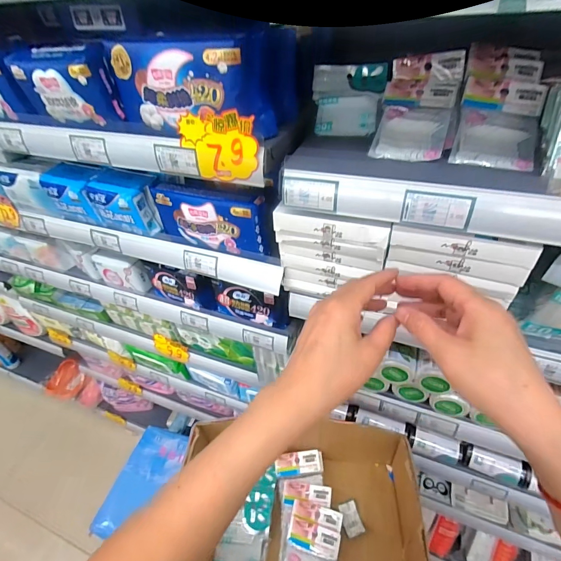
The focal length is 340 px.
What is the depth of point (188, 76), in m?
0.359
